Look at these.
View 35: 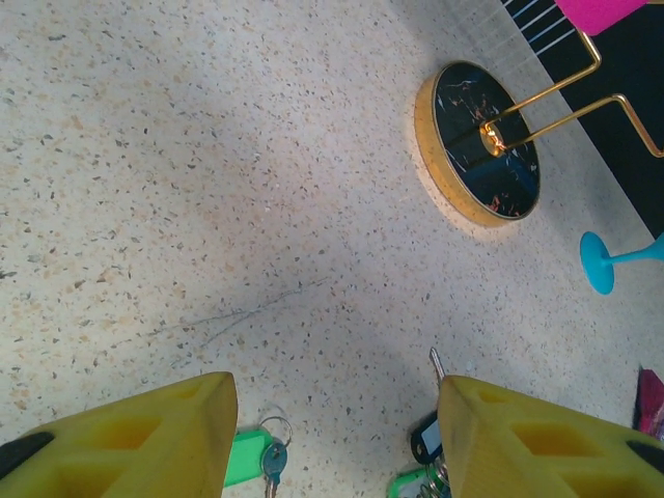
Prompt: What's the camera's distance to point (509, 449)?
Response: roughly 6.1 centimeters

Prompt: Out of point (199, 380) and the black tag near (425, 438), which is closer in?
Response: point (199, 380)

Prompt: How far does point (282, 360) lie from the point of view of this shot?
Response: roughly 22.4 centimeters

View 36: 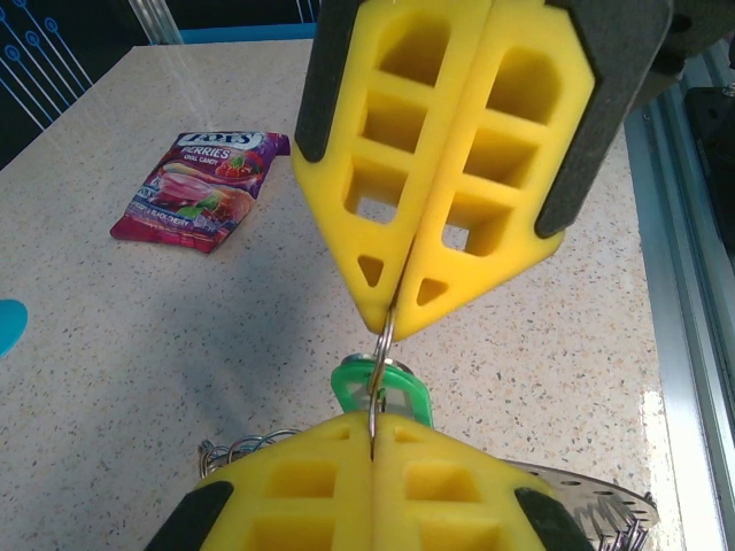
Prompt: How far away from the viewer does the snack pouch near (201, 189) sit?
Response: roughly 42.2 centimeters

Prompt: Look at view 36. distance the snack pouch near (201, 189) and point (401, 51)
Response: roughly 38.4 centimeters

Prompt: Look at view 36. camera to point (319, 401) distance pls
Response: roughly 30.1 centimeters

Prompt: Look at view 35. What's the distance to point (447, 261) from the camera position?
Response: roughly 32.2 centimeters

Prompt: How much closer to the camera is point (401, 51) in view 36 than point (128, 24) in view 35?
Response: 14.3 centimeters

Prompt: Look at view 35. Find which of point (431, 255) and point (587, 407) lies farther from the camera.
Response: point (587, 407)

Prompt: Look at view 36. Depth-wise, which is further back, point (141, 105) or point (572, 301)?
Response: point (141, 105)

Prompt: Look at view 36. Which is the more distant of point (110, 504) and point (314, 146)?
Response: point (110, 504)

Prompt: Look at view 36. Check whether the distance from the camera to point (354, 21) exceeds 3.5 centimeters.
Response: yes

